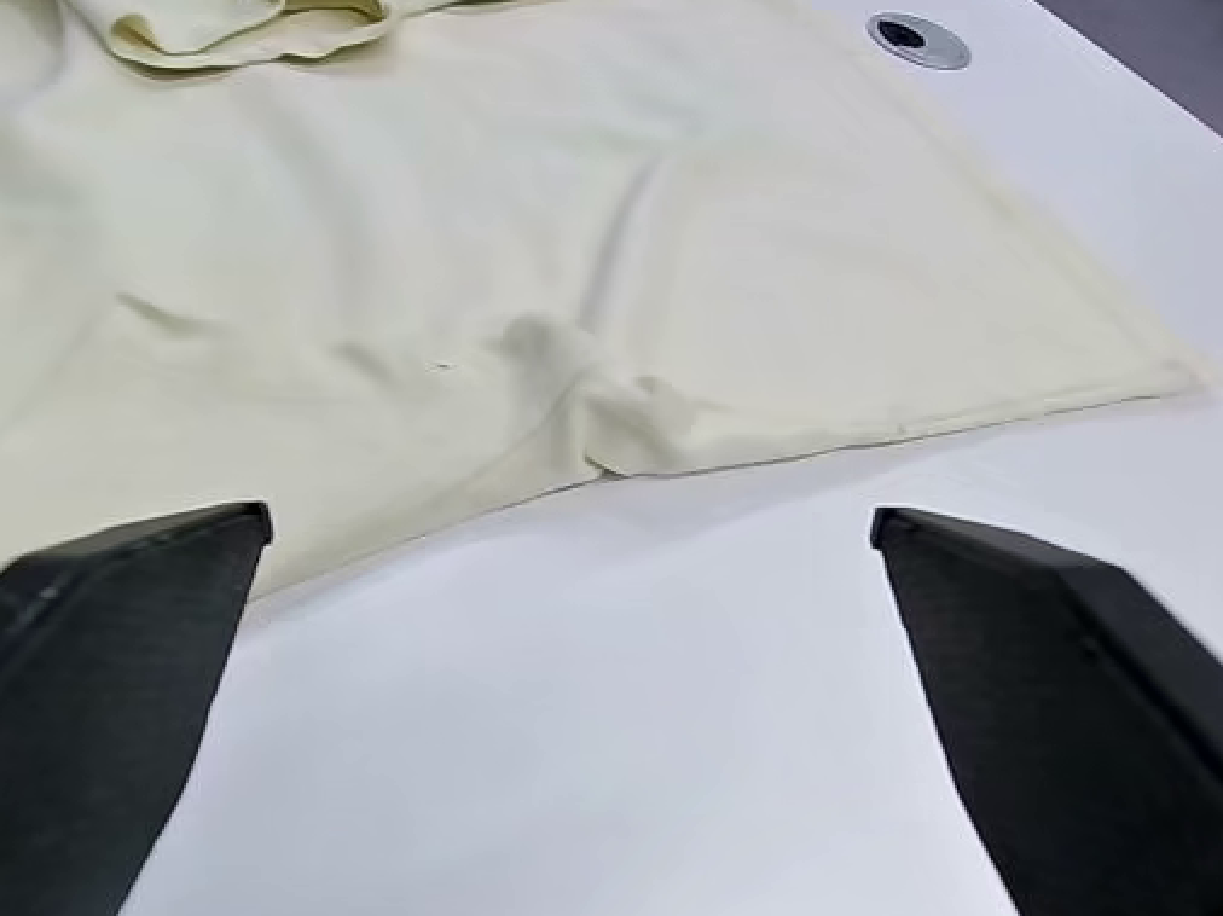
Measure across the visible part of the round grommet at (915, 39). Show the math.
Physical span ≈ 6.0 cm
Edges: (868, 24), (969, 57)
Span in pixels = √((969 − 868)² + (57 − 24)²) = 106 px
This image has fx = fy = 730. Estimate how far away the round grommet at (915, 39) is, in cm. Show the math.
Depth = focal length × physical span / span in pixels = 730 × 6.0 / 106 = 41.3 cm
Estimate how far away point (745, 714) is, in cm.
17.4
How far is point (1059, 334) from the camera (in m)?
0.287
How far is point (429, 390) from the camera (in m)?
0.205
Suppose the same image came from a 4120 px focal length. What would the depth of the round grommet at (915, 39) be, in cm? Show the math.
Depth = focal length × physical span / span in pixels = 4120 × 6.0 / 106 = 233.2 cm
